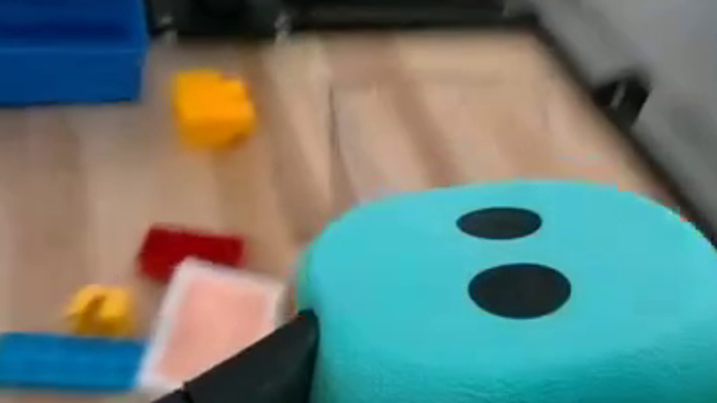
Straight-line distance, the die at [525, 374] to the spot at [67, 322]? A rough figure will do. Roughly 16 inches.
please estimate depth for the spot at [252, 310]
A rough figure will do. I'd estimate 16 inches.
What is the depth value of the spot at [160, 213]? A rough figure will do. Somewhere near 19 inches.
What's the camera depth reading for the die at [525, 374]? A rough figure will do. That's 3 inches.
Which of the two, the spot at [601, 265] or the spot at [34, 162], is further from the camera? It's the spot at [34, 162].
What's the spatial distance between the spot at [252, 310] and the spot at [501, 293]? A rough figure will do. It comes to 13 inches.
Distance from camera to the spot at [67, 322]: does it exceed 10 inches? Reply YES or NO. YES
